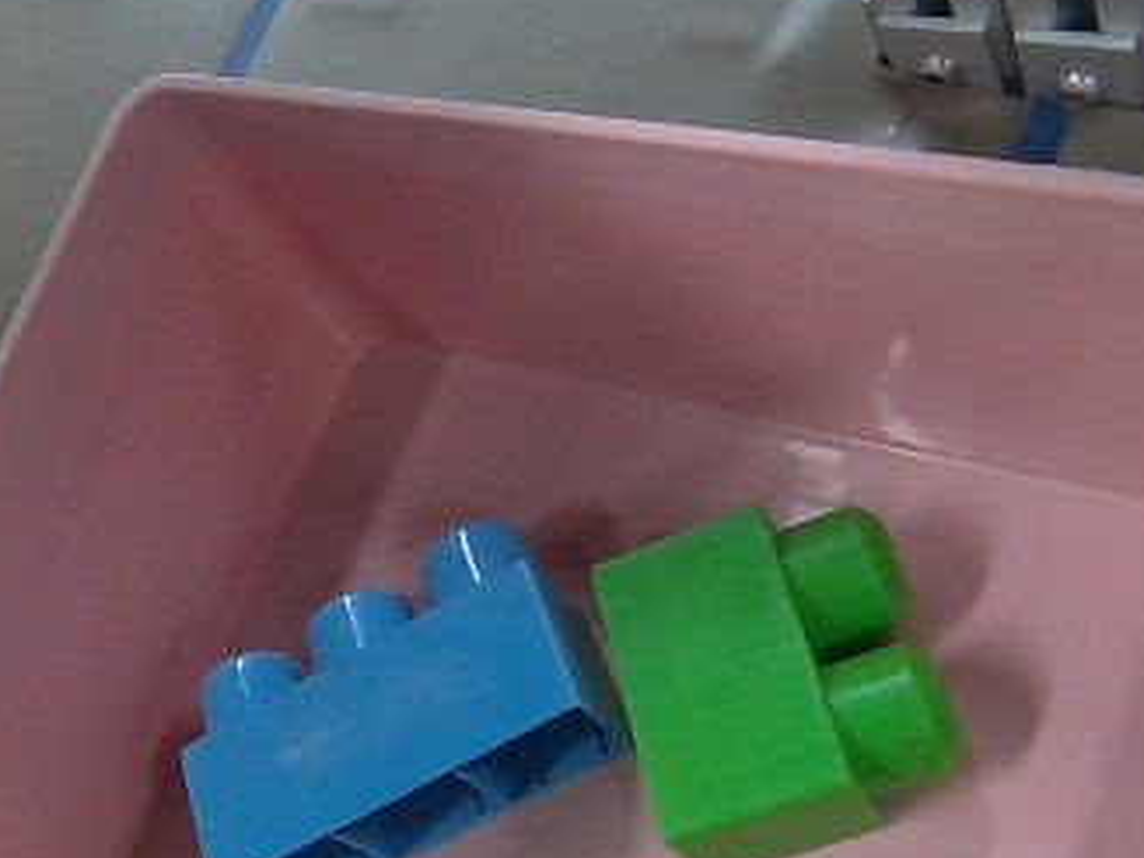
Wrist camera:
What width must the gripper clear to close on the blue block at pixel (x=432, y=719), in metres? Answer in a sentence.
In reality, the blue block at pixel (x=432, y=719) is 0.060 m wide.

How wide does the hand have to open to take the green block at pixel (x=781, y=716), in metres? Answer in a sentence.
From the image, the width of the green block at pixel (x=781, y=716) is estimated at 0.054 m.

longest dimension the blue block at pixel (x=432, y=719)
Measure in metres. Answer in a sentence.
The actual length of the blue block at pixel (x=432, y=719) is close to 0.099 m.

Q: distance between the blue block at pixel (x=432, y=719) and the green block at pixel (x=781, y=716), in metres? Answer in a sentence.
The blue block at pixel (x=432, y=719) and the green block at pixel (x=781, y=716) are 0.075 m apart.

